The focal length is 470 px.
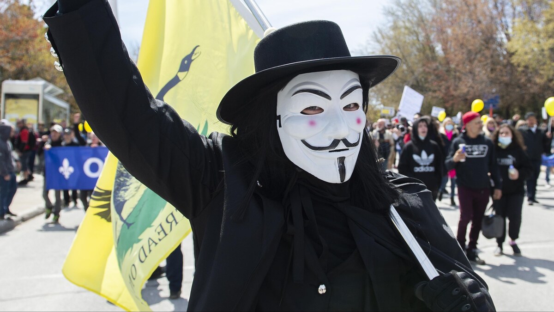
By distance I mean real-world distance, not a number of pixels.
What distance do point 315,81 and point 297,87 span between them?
0.23 feet

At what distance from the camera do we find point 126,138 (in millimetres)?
1442

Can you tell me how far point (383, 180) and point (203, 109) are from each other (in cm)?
131

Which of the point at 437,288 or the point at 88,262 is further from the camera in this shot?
the point at 88,262

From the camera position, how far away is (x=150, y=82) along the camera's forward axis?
2994 millimetres

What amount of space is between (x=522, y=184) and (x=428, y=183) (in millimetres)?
1212

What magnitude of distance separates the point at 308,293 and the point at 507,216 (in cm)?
561

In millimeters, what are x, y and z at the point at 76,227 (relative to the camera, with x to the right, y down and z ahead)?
(-3463, 1228, 8156)

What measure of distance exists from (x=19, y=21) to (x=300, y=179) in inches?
878

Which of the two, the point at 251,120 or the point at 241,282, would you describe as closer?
the point at 241,282

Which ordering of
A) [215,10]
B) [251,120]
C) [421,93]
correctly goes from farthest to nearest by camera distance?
1. [421,93]
2. [215,10]
3. [251,120]

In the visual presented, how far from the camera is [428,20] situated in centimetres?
3216

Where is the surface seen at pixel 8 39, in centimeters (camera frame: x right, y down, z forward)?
(-1122, -486, 1975)

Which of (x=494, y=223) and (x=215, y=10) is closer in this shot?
(x=215, y=10)

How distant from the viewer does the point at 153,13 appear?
297 cm

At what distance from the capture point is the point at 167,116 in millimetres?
1544

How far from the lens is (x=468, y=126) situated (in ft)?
20.0

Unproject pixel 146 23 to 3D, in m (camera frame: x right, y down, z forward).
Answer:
(-0.83, -0.83, 2.99)

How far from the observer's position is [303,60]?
1692 millimetres

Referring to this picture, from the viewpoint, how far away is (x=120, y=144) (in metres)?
1.45

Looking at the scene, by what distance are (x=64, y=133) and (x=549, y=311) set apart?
26.7 feet

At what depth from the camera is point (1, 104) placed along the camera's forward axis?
1856 centimetres

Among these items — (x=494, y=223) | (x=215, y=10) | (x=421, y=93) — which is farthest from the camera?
(x=421, y=93)
